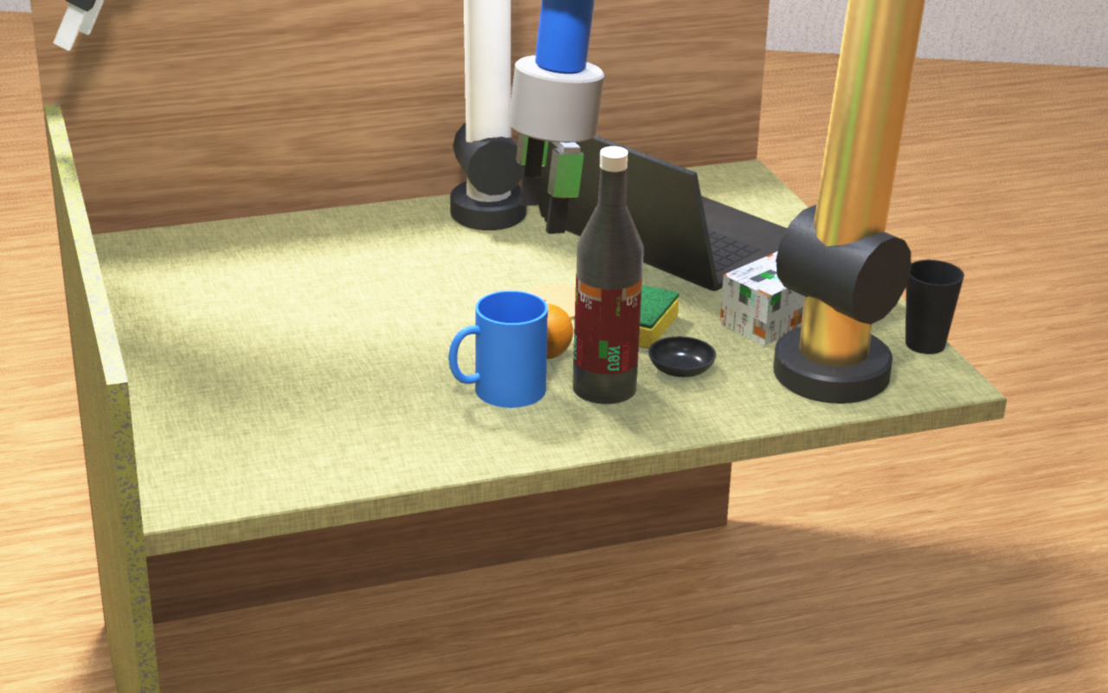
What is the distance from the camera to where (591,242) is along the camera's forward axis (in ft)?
6.83

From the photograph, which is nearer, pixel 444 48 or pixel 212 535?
pixel 212 535

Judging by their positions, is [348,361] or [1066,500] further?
[1066,500]

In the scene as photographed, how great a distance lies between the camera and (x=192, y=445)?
206.8 cm

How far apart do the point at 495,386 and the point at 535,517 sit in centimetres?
92.1

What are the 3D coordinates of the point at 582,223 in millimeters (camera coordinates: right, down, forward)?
(39, -168, 2528)

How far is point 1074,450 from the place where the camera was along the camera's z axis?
340.8 cm

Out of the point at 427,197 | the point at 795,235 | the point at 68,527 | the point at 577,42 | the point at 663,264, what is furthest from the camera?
the point at 68,527

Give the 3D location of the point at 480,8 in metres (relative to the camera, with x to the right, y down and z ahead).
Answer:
(-0.096, -0.442, 2.431)

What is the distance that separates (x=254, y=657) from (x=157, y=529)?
954 mm

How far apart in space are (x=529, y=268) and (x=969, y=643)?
0.99m

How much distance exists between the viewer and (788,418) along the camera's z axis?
214.6 centimetres

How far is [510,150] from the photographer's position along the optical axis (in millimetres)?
2522

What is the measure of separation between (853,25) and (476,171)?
26.45 inches

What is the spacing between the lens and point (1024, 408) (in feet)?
11.60

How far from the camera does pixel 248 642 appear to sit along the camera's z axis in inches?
112.82

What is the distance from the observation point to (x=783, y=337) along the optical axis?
2244 millimetres
